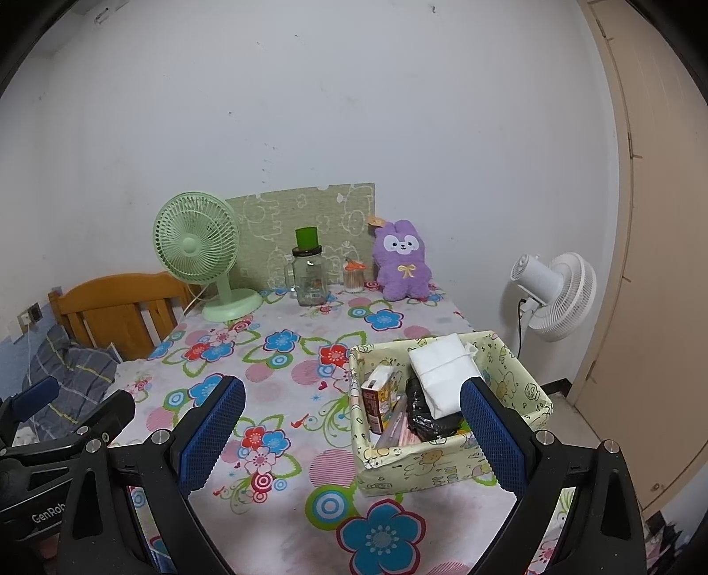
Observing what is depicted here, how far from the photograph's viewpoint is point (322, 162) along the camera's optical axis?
0.66 m

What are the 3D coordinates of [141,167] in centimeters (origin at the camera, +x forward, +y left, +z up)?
(58.9, 66.6, 43.1)

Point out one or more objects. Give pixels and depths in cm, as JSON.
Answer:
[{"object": "black bag", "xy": [425, 414], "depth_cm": 26.3}, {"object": "paper-covered box", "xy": [447, 469], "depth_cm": 21.4}, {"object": "white packet", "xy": [443, 372], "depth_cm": 27.9}, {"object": "flowered tablecloth", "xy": [283, 398], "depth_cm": 38.5}]

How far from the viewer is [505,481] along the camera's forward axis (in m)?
0.06

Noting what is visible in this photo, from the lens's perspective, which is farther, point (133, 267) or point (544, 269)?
point (133, 267)

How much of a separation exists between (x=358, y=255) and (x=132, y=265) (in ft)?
2.56

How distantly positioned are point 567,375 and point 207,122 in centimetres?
186.6

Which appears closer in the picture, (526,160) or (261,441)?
(261,441)

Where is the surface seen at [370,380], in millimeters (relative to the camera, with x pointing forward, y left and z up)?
(295, -21, -85)

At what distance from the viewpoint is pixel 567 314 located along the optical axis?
56.3cm

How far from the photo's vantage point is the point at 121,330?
2.564 ft

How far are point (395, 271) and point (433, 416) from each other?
1.456 feet

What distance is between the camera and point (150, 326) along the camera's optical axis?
0.81m

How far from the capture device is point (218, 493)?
0.23 metres

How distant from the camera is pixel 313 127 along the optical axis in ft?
2.01

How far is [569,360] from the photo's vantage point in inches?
40.61

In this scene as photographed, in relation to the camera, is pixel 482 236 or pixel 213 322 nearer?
pixel 213 322

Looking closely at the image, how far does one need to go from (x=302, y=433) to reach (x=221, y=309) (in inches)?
17.65
